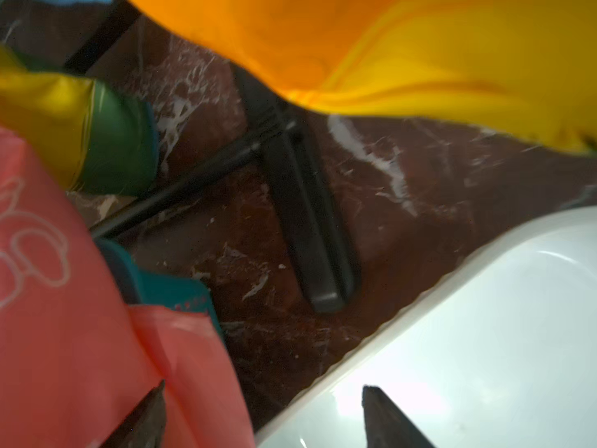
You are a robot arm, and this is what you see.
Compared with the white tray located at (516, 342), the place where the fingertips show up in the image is lower.
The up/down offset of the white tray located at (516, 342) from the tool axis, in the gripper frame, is 3.1cm down.
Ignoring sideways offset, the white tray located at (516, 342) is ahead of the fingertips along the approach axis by 5.8cm.
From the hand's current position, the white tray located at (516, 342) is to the right.
